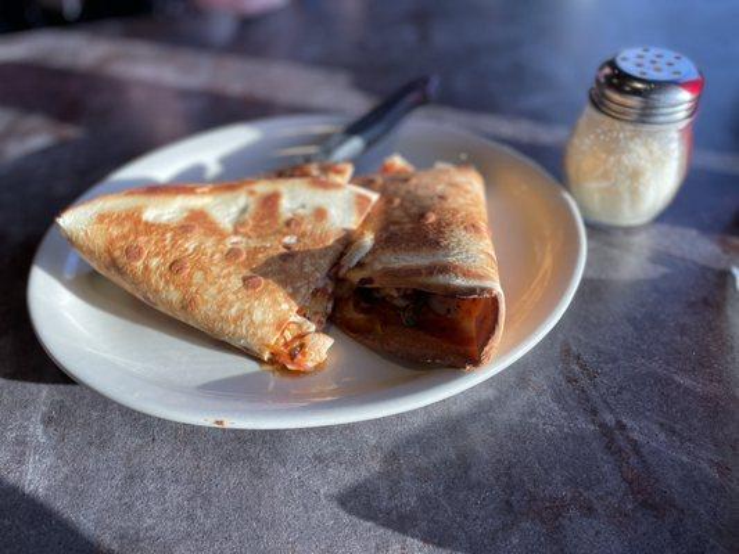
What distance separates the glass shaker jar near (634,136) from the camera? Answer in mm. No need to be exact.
about 578 millimetres

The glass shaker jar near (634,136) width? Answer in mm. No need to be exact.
about 66 millimetres

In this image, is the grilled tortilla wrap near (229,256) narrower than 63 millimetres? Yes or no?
no

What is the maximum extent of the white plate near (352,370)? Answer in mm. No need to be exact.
about 286 millimetres

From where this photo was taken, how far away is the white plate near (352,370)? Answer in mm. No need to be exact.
about 517 millimetres

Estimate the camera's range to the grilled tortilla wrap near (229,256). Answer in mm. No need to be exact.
about 533 millimetres

